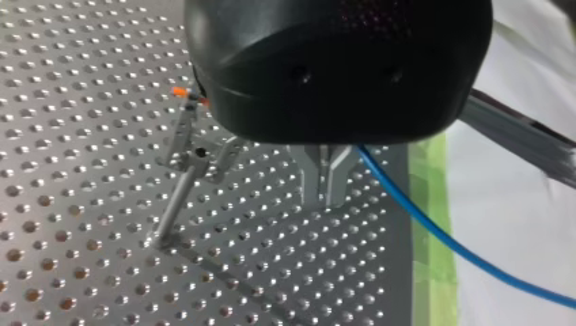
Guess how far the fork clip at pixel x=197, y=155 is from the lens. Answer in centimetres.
approx. 21.0 cm
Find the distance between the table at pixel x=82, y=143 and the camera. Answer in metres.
approx. 0.312 m
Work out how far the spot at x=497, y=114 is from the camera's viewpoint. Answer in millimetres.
approx. 589 mm
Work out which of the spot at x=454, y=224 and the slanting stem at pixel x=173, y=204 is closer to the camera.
the slanting stem at pixel x=173, y=204
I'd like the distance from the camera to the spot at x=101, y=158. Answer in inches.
approx. 12.3 in
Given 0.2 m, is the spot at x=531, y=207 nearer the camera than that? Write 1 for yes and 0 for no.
0
